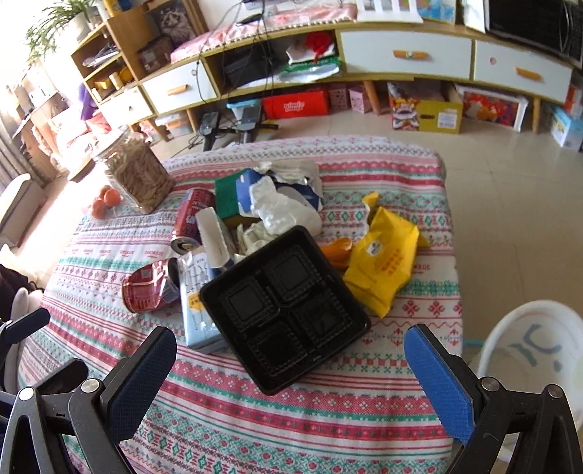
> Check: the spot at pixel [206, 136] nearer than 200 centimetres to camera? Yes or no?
yes
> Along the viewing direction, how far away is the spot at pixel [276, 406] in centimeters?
21.7 centimetres
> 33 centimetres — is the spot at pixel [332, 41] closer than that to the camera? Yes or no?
no
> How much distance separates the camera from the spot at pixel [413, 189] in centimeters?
32.9 centimetres
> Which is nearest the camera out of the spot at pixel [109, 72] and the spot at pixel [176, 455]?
the spot at pixel [176, 455]
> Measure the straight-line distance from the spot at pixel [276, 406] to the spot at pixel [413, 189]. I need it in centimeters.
30.3 centimetres
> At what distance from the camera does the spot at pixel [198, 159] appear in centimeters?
46.9 centimetres
